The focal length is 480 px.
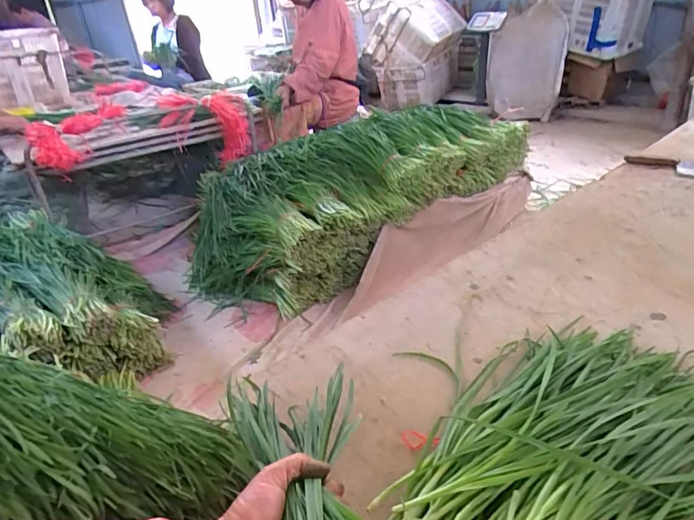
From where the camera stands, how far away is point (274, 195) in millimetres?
1457

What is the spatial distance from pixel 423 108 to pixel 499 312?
4.081 ft

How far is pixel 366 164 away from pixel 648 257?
0.901 m

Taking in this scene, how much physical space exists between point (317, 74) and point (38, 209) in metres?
1.177

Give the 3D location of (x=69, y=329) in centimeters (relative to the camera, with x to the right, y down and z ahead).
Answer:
(-61.4, 15.3, 105.9)

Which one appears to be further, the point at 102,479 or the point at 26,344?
the point at 26,344

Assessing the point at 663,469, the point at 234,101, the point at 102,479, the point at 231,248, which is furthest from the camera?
the point at 234,101

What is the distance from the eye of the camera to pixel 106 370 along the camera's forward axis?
1106 mm

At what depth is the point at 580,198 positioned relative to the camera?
105.7cm

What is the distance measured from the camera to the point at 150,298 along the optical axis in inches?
55.10

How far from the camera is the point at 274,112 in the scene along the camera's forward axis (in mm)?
1906

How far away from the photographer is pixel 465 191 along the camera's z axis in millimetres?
1620

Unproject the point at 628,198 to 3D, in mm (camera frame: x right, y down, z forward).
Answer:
(607, -133, 1033)

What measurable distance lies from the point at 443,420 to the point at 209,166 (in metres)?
1.619

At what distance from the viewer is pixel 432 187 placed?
1481 mm

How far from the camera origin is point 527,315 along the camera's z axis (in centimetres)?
71.0

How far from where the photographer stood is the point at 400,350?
2.142 ft

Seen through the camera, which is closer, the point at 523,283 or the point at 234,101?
the point at 523,283

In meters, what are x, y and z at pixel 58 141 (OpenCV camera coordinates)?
(-0.866, -0.357, 1.438)

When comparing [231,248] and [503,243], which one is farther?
[231,248]

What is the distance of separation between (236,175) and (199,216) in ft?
1.164

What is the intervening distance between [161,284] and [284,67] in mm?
1150

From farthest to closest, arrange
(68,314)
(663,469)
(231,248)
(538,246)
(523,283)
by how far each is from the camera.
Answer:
(231,248)
(68,314)
(538,246)
(523,283)
(663,469)
